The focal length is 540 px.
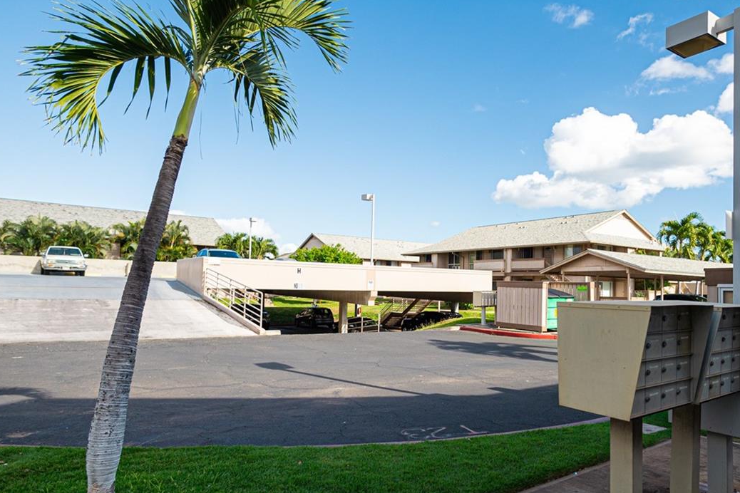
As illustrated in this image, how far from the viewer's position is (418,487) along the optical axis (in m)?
4.69

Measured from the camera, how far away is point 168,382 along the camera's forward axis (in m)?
10.4

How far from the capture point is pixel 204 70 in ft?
16.4

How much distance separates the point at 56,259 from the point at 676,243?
157 feet

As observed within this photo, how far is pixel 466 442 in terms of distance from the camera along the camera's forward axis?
6.20m

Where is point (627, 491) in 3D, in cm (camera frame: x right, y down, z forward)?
(177, 169, 340)

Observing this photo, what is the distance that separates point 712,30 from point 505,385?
7.42 m

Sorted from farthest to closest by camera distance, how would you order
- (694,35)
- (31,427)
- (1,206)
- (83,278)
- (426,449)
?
(1,206) → (83,278) → (31,427) → (426,449) → (694,35)

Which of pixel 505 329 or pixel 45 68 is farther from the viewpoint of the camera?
pixel 505 329

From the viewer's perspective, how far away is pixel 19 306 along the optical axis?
19717 mm

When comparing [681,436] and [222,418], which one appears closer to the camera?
[681,436]

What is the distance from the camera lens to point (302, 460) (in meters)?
5.54

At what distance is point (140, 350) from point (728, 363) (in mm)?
13698

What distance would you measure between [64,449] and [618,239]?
4282 cm

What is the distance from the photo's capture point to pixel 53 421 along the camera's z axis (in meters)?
7.52

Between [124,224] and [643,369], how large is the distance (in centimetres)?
6191

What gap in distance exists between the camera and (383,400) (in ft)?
29.5

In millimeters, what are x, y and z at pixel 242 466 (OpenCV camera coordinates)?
(-1191, 2126, 5295)

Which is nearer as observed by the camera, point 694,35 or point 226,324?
point 694,35

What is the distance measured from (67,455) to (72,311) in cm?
1560

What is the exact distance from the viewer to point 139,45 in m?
4.88

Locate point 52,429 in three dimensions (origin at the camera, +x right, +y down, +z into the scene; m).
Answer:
(-3.82, 2.27, 7.14)

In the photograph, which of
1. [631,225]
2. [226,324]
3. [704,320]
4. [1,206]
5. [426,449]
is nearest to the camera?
[704,320]
